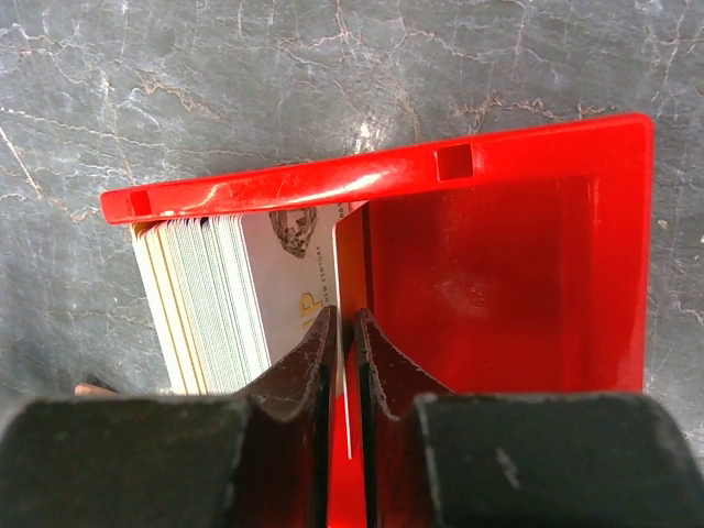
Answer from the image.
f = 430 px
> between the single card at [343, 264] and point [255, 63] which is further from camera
Point [255, 63]
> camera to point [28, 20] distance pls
Roughly 22.2 cm
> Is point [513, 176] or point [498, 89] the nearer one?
Point [513, 176]
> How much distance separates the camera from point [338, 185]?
Roughly 11.3 cm
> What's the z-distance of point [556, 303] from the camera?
Roughly 16.1 cm
